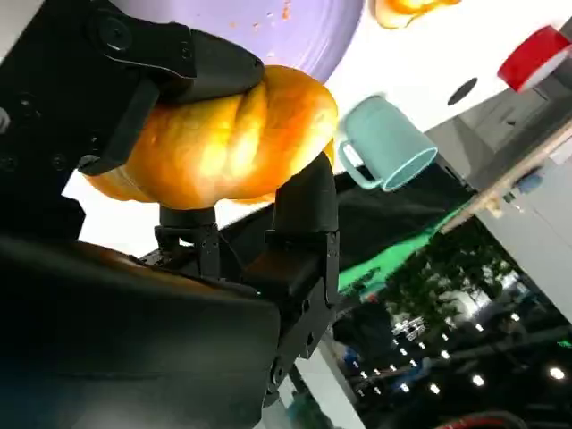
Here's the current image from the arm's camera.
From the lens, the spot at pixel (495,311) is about 4.21 m away.
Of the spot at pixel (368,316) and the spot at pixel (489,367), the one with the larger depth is the spot at pixel (489,367).
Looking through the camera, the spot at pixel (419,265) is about 4.11 m away.
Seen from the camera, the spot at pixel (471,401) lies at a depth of 4.14 m.
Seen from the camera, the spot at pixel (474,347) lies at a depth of 4.26 m.
